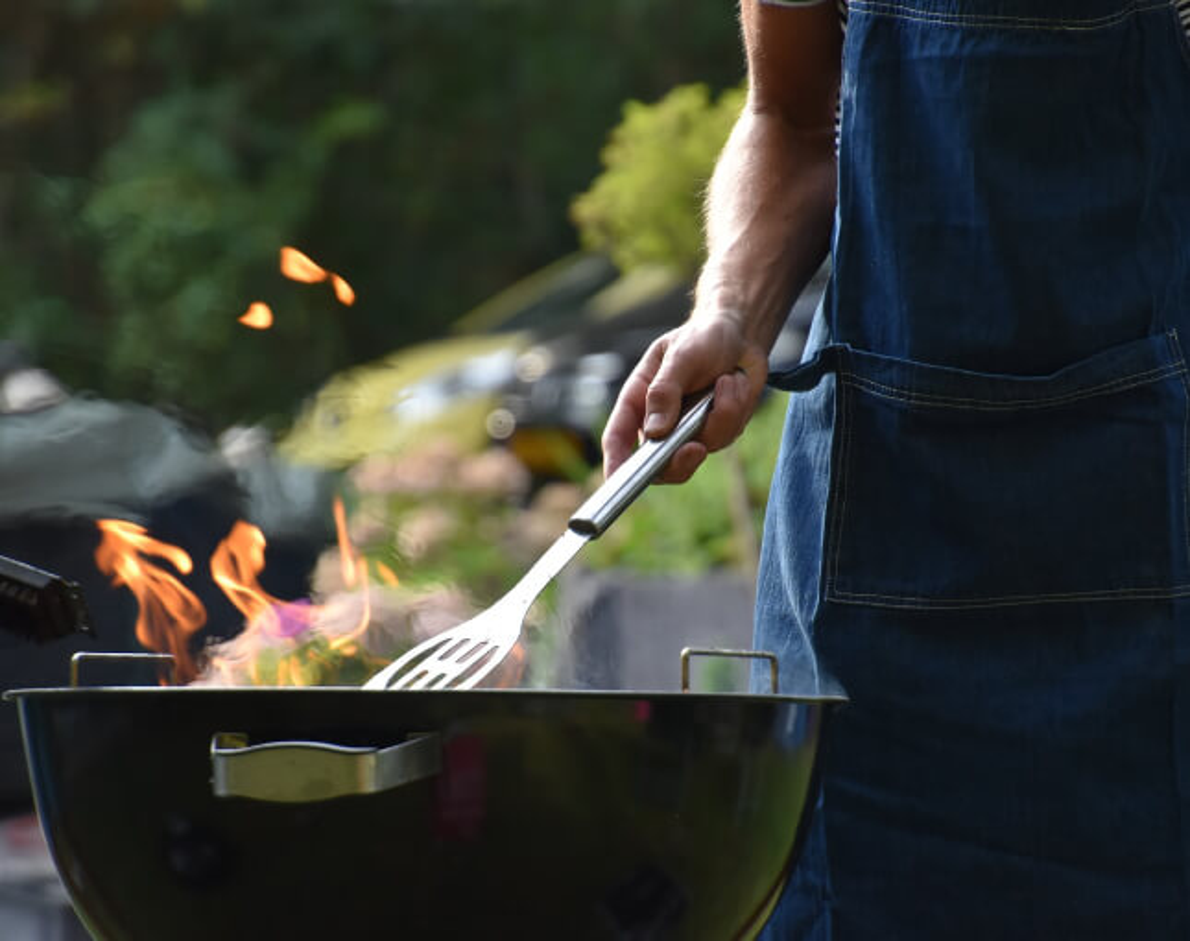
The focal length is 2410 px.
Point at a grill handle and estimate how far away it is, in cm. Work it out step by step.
Position in the image: (318, 768)
Edge pixels: (213, 772), (441, 764)
Span in pixels = sqrt((441 - 213)^2 + (772 - 764)^2) = 228 px
Real span: about 14.4 cm
Distance from the camera = focal length * real span / span in pixels = 2410 * 14.4 / 228 = 152.2 cm
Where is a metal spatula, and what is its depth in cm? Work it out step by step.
Position in the image: (511, 609)
Edge pixels: (364, 687), (711, 399)
Span in pixels = sqrt((711 - 364)^2 + (687 - 399)^2) = 451 px
Real span: about 32.2 cm
Distance from the camera = focal length * real span / span in pixels = 2410 * 32.2 / 451 = 172.1 cm
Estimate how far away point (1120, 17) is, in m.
1.86
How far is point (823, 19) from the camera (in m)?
2.00
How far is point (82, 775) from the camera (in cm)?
157.6
